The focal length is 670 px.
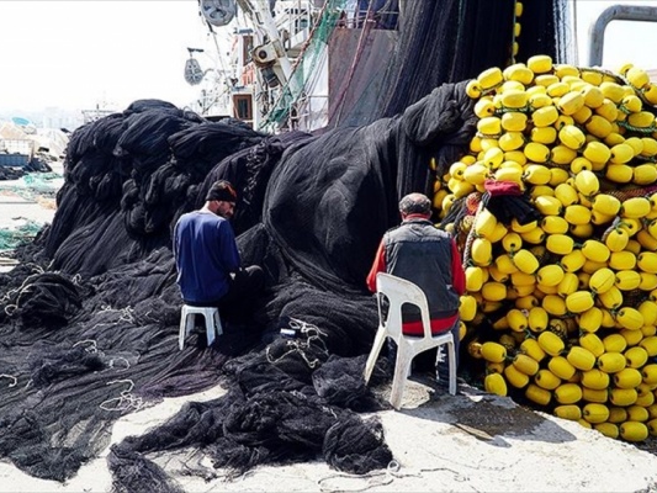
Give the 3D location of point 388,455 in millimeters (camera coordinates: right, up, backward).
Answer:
(324, -1121, -3575)

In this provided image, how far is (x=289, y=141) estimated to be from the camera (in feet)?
23.5

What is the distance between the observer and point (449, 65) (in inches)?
256

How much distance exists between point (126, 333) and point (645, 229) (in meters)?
4.14

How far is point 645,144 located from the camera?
4.75m

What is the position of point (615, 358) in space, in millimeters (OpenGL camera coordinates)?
(1892, -735, -4396)

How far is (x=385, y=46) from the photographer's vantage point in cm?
976

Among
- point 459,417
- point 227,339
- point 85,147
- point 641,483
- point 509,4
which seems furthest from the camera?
point 85,147

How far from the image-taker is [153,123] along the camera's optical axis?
320 inches

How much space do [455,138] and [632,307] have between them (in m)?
1.81

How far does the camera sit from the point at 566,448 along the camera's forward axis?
376 cm

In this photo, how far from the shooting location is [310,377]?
4476mm

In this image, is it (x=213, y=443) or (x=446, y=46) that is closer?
(x=213, y=443)

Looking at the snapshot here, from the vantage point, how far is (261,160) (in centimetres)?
687

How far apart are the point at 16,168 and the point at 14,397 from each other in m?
32.8

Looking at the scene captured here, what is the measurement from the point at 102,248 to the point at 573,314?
230 inches

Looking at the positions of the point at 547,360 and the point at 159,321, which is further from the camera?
the point at 159,321

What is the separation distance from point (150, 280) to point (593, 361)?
171 inches

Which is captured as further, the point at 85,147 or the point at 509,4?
the point at 85,147

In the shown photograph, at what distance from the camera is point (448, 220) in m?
5.07

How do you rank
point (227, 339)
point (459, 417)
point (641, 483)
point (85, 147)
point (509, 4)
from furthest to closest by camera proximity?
1. point (85, 147)
2. point (509, 4)
3. point (227, 339)
4. point (459, 417)
5. point (641, 483)

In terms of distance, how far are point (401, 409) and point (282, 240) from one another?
2.41 meters

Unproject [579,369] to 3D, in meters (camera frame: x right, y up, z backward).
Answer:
(1.69, -0.82, -4.48)
